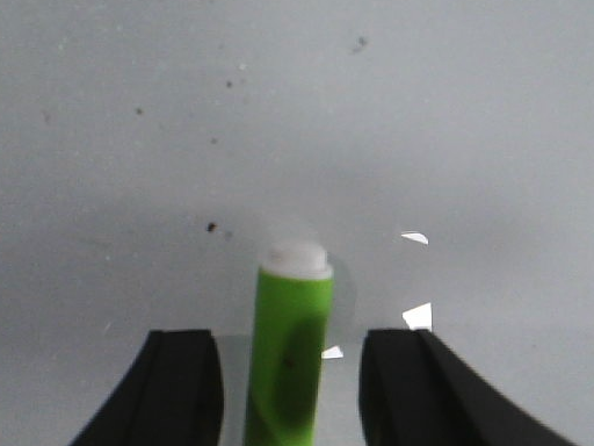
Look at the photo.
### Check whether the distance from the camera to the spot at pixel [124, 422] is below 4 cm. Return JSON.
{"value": false}

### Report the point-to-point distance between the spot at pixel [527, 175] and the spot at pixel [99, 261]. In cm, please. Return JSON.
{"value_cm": 9.8}

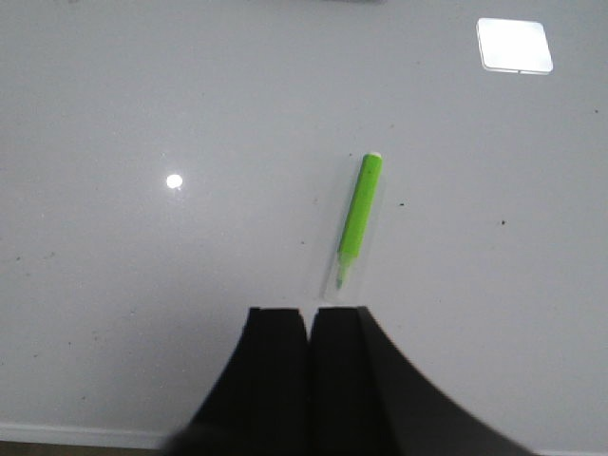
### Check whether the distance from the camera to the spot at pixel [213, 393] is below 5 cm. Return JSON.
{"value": false}

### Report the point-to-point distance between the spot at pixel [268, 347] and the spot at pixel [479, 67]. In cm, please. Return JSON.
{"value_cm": 43.4}

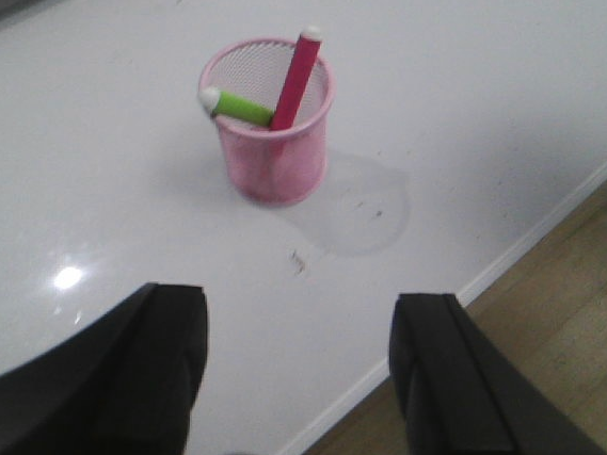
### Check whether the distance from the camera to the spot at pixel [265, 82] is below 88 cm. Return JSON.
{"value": true}

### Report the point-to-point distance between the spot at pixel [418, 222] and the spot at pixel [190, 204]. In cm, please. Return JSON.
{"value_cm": 17.7}

